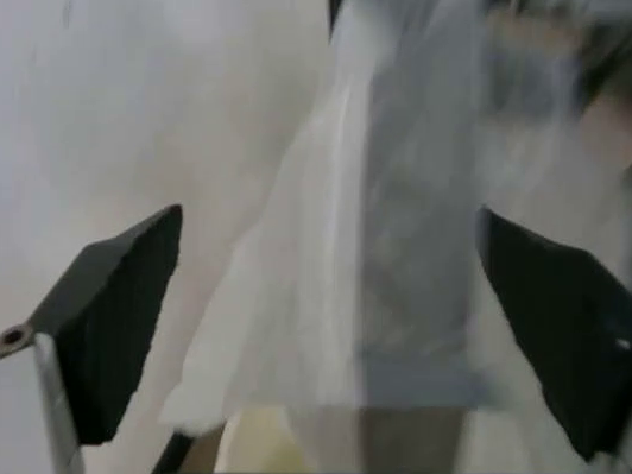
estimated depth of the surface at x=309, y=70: 68.1 cm
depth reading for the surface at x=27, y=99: 29.0 cm
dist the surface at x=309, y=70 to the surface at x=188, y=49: 29.4 cm
